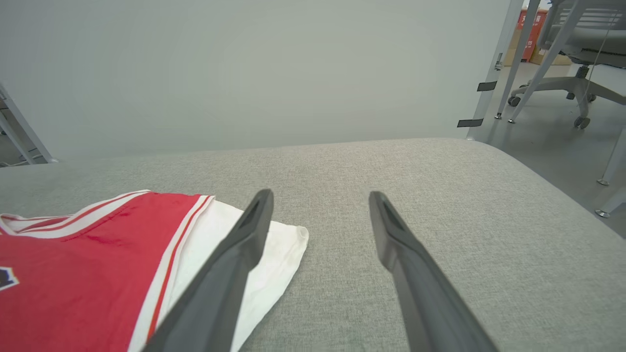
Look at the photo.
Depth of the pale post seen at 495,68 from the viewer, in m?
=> 0.541 m
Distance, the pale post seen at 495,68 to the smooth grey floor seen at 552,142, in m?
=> 0.935 m
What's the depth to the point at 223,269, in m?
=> 0.068 m
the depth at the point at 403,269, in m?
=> 0.071 m
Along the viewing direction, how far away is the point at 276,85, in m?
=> 0.553 m
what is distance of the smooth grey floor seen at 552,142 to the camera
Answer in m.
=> 1.112 m
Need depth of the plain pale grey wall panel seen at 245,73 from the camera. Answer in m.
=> 0.535 m
